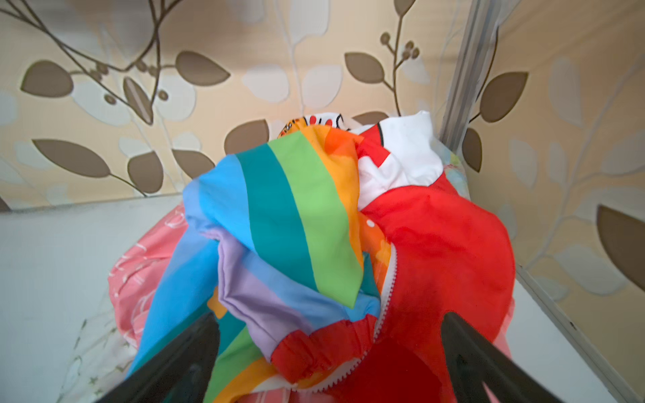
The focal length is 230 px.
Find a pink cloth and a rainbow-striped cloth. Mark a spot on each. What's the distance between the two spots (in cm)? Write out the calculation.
Pink cloth: pixel (137, 270), depth ≈ 22.1 cm
Rainbow-striped cloth: pixel (281, 258), depth ≈ 14.7 cm
Offset in the image plane ≈ 15.8 cm
Depth offset = 22.1 - 14.7 = 7.4 cm
Straight-line distance = sqrt(offset in the image plane^2 + depth offset^2) = sqrt(15.8^2 + 7.4^2) = 17.4 cm
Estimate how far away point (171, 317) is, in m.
0.15
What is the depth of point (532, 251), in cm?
34.1
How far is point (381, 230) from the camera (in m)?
0.21
